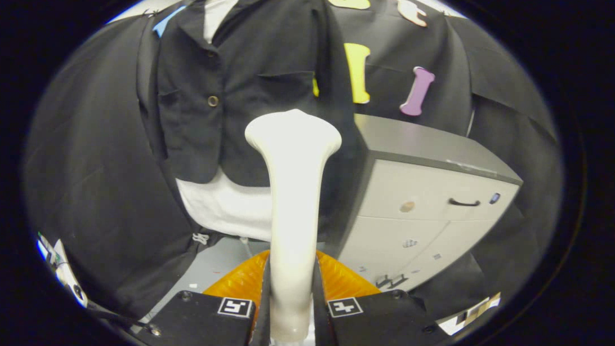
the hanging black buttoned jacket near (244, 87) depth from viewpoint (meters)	0.267
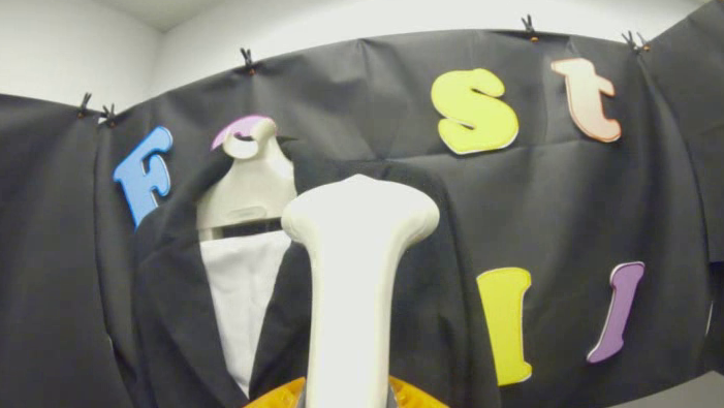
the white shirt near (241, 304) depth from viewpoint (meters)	0.304
